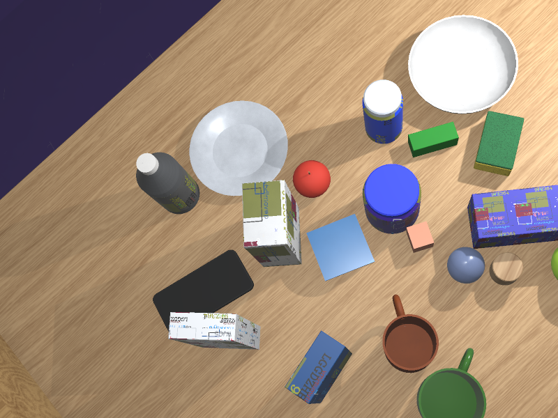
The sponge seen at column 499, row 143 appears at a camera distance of 44 inches.
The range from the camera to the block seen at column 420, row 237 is 43 inches.
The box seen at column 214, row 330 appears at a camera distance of 38 inches.
